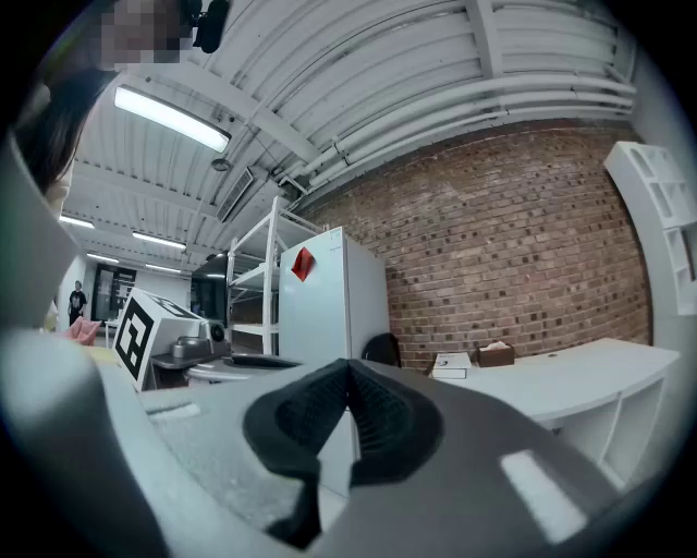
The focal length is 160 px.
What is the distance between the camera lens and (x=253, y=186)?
5.923 ft

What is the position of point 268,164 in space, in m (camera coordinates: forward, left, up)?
(1.805, 1.058, 1.510)

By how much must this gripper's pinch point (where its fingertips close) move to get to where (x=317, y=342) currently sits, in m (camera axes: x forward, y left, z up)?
(0.675, 0.147, -0.270)

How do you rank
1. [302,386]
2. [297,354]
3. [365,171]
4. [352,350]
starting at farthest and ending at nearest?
1. [365,171]
2. [297,354]
3. [352,350]
4. [302,386]

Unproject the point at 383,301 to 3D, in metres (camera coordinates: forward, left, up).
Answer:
(1.119, -0.246, -0.162)

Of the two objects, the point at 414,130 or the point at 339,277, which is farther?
the point at 414,130

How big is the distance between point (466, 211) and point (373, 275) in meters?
0.859

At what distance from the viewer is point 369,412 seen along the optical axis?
8.3 centimetres

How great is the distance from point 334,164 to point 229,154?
1410mm

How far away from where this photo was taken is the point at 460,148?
1079mm

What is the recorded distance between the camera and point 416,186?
4.207ft

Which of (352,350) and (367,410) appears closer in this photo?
(367,410)

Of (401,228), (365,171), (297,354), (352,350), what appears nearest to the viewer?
(352,350)

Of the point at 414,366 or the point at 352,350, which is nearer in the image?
the point at 352,350

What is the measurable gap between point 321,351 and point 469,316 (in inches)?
37.06

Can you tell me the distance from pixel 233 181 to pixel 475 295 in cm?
314.4

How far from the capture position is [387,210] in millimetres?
1413

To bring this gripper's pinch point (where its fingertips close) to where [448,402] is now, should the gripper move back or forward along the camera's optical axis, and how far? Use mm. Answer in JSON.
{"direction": "back", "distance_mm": 53}

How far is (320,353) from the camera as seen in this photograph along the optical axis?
759 millimetres

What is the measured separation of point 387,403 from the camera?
7.1 cm

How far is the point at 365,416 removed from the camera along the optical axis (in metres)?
0.086

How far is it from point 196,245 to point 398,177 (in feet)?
15.864

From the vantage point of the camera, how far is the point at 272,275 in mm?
1104

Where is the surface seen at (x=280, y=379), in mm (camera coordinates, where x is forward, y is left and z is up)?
(77, 36, -55)

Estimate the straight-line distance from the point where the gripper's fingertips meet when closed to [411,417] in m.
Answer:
0.064

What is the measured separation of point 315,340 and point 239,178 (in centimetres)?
218.7

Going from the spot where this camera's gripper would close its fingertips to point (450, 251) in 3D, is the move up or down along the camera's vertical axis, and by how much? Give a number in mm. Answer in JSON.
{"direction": "up", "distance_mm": 243}
